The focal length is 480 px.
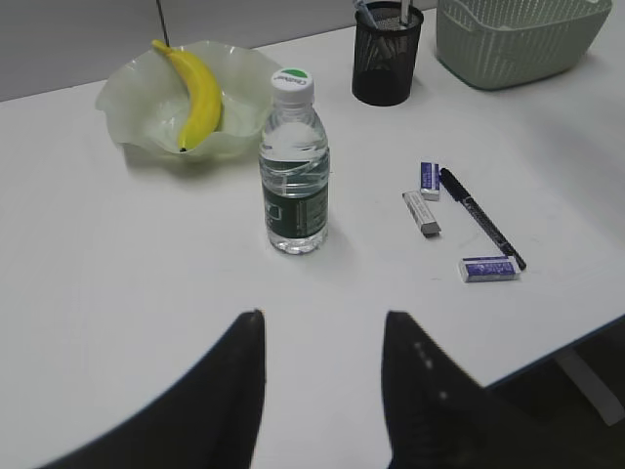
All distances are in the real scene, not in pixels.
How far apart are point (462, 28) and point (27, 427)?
2.023 ft

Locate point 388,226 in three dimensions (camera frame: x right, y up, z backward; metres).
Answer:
(0.075, -0.011, -0.479)

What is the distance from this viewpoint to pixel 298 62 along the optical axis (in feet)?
2.292

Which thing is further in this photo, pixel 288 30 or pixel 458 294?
pixel 288 30

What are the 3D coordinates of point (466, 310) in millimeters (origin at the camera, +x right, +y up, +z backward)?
(131, -81, -413)

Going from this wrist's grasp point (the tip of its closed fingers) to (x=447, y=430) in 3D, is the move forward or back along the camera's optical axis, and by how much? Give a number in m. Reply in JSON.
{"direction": "back", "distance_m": 0.050}

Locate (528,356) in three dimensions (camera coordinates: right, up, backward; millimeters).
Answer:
(171, -112, -385)

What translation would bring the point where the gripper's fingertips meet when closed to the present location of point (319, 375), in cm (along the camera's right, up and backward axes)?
(0.3, -9.1, -25.0)

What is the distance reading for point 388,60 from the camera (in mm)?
579

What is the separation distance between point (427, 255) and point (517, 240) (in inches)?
3.62

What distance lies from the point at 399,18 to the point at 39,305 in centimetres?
50.2

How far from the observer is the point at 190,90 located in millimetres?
585

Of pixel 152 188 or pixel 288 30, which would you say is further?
pixel 288 30

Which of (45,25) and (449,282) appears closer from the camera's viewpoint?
(449,282)

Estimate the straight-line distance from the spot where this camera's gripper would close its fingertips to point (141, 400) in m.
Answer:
0.288

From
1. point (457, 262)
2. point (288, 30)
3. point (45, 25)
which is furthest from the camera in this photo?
point (288, 30)

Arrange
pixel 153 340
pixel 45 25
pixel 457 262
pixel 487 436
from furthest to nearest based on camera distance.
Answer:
pixel 45 25 → pixel 457 262 → pixel 153 340 → pixel 487 436

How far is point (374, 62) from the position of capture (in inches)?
23.13

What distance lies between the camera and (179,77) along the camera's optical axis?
60.9 cm

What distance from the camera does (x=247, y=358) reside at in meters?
0.096

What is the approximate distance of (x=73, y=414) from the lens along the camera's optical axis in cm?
34.9

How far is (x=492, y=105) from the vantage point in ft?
2.062

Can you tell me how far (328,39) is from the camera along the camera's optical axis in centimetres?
74.6

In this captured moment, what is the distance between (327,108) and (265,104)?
84 mm

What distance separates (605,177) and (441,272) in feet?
0.798

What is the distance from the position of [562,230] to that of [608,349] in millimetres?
812

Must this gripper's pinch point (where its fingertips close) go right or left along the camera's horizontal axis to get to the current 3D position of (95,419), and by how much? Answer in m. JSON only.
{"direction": "left", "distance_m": 0.158}
